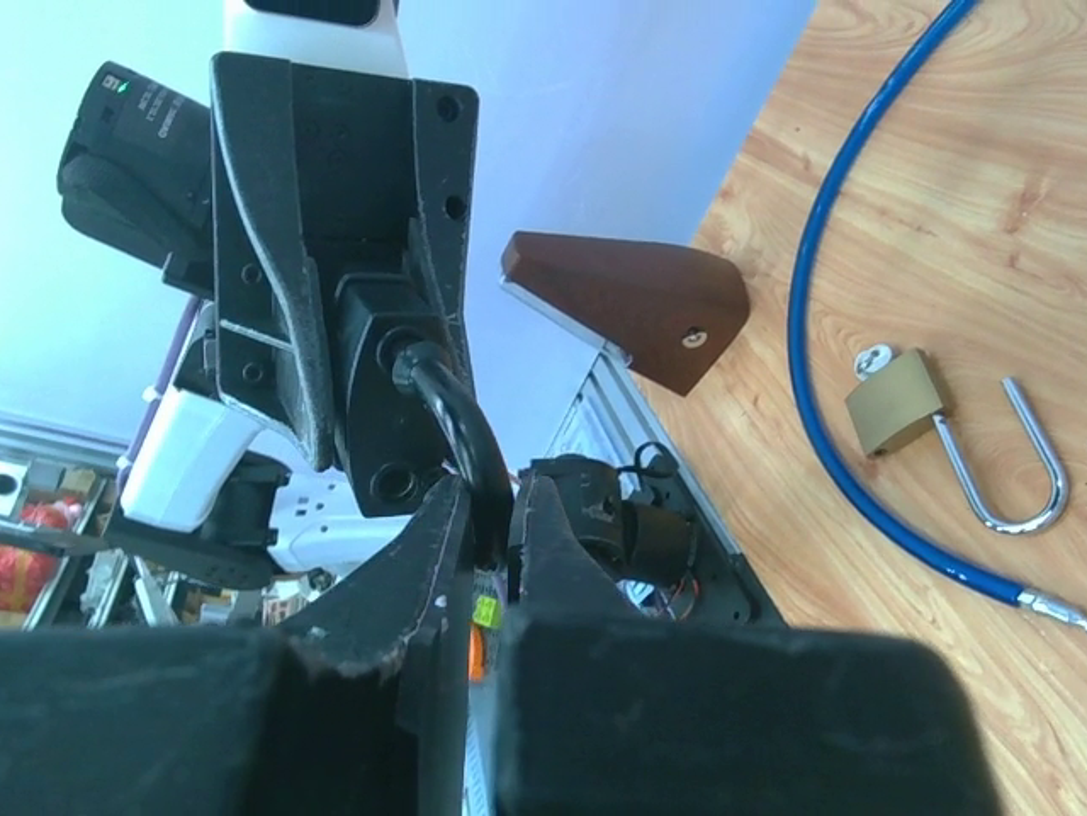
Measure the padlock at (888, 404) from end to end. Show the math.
Physical size ≈ 5.8 cm
Opposite edges: (851, 418), (944, 385)
Size in the image = √((944 - 851)² + (418 - 385)²) = 99 px
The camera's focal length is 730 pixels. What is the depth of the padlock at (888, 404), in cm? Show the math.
Depth = focal length · physical size / size in the image = 730 · 5.8 / 99 = 42.8 cm
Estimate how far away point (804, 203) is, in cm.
57.9
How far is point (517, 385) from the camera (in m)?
0.85
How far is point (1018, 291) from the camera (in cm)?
39.2
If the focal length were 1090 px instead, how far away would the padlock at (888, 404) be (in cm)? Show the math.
Depth = focal length · physical size / size in the image = 1090 · 5.8 / 99 = 63.9 cm
